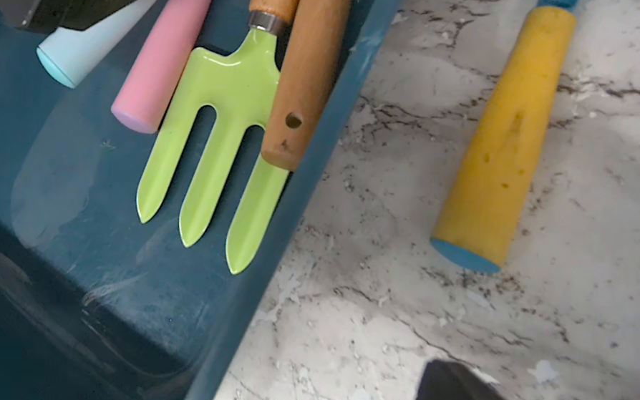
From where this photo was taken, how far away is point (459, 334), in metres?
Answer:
0.220 metres
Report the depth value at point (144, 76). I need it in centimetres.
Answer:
21.6 centimetres
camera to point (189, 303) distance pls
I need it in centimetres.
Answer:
22.9 centimetres
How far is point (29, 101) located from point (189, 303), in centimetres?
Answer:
15.0 centimetres
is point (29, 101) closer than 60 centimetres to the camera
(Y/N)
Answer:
Y
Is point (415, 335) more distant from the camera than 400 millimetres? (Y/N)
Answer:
N
